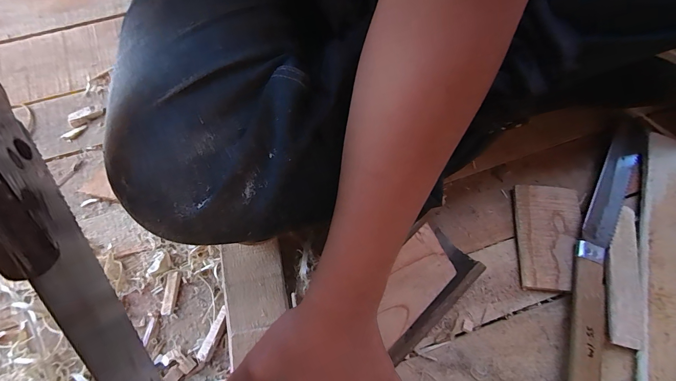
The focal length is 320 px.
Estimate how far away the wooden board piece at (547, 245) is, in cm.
35.6
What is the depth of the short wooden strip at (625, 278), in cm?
33.6
